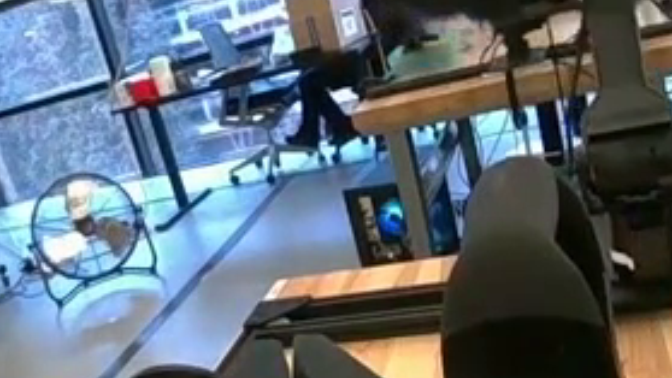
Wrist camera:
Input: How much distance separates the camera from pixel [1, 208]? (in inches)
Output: Approximately 206.9in.
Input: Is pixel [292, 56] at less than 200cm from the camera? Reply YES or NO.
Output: NO.
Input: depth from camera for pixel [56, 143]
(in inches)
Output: About 205.5in from the camera.
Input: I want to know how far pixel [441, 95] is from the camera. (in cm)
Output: That's 192.8cm.
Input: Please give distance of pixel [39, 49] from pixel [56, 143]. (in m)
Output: Just about 0.643m.
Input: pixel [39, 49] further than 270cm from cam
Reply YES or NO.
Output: YES.
